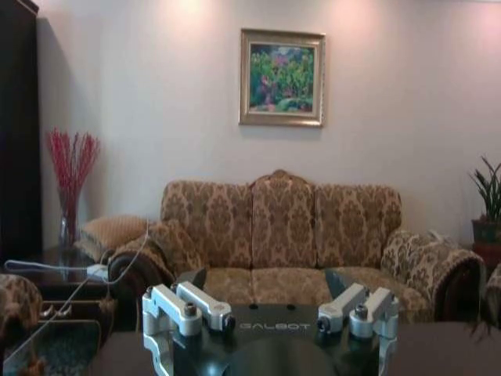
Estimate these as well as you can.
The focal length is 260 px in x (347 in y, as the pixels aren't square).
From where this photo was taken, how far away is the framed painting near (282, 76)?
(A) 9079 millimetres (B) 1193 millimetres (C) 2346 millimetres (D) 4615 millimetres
(C)
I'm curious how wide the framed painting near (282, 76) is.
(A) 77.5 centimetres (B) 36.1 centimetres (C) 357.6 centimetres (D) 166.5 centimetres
(A)
